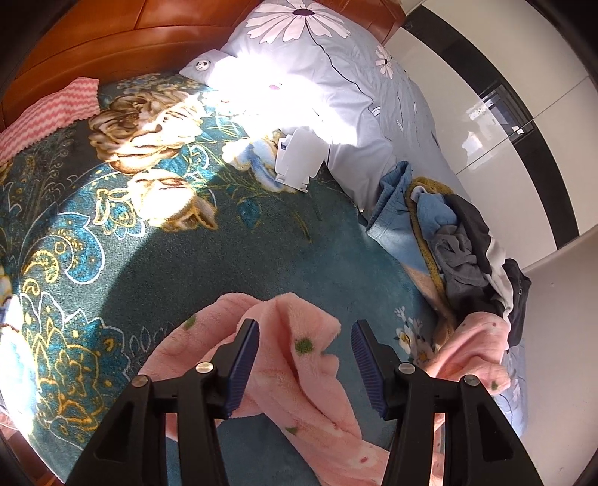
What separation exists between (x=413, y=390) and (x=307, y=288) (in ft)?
0.791

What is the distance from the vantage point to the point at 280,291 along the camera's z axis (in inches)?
10.98

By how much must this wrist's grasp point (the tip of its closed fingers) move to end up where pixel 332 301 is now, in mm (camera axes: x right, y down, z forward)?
(41, 19, 184)

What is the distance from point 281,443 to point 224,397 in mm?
201

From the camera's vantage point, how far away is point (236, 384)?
75 mm

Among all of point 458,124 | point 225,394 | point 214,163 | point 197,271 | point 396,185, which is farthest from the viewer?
point 458,124

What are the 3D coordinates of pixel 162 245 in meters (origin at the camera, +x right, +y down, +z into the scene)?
(-0.157, -0.019, 0.221)

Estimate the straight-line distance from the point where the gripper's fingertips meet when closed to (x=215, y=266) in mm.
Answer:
155

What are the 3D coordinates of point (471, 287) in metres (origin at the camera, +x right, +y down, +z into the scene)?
(0.325, 0.048, 0.353)

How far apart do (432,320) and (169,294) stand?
0.491 metres

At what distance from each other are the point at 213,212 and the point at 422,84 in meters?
1.665

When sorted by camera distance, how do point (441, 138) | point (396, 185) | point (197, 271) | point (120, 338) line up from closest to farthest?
1. point (120, 338)
2. point (197, 271)
3. point (396, 185)
4. point (441, 138)

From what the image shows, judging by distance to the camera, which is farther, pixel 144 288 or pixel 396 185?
pixel 396 185

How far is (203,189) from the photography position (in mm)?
279

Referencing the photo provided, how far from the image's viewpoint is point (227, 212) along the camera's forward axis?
0.937 feet

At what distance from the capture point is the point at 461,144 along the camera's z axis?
115.9 centimetres

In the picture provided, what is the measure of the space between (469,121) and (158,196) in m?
1.758

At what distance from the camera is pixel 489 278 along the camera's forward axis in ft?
1.128

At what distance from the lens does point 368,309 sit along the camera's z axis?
347 millimetres

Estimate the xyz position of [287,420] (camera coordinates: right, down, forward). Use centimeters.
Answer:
(-1.2, 12.0, 14.6)

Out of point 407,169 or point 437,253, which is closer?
point 437,253

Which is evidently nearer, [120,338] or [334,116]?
[120,338]

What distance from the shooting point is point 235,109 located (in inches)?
14.47

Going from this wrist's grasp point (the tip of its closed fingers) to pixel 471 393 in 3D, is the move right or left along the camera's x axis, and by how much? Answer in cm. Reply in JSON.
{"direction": "right", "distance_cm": 6.1}

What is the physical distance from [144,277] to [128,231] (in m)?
0.059

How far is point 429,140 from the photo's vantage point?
3.085 ft

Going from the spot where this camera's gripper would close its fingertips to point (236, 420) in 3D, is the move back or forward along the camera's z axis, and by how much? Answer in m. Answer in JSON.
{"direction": "forward", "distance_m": 0.055}
